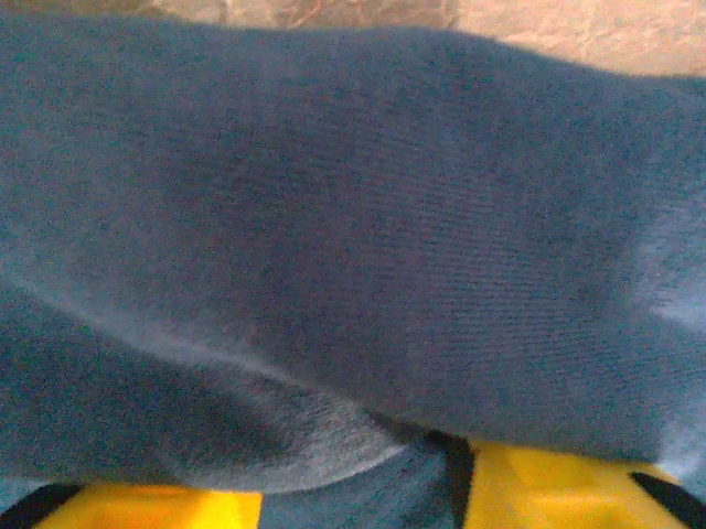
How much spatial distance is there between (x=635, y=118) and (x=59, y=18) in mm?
97

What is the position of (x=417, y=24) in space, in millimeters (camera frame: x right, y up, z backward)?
(11, 39, -70)

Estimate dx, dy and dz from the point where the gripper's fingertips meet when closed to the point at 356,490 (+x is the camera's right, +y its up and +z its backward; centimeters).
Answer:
(0.1, -1.5, -0.2)

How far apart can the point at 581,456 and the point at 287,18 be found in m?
0.085

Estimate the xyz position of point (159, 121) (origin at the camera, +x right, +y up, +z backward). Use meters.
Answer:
(-0.028, 0.021, -0.063)

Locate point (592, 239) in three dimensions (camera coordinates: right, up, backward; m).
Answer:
(0.039, 0.004, -0.068)

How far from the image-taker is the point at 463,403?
0.215 feet

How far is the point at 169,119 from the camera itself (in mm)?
63

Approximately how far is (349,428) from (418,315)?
25 millimetres

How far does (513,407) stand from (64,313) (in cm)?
7.0

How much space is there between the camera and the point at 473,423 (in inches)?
2.62

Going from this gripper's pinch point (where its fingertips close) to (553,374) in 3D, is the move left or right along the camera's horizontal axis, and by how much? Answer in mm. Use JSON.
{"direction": "right", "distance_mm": 30}

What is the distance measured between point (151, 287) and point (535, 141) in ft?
0.208

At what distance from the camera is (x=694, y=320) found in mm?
70

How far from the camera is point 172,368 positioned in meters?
0.069

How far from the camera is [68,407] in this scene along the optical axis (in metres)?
0.065

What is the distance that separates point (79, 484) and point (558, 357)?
2.91 inches

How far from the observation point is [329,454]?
0.074m

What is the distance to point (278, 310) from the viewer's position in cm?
6.4

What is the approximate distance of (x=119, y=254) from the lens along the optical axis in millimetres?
62

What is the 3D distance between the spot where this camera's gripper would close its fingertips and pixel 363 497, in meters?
0.017
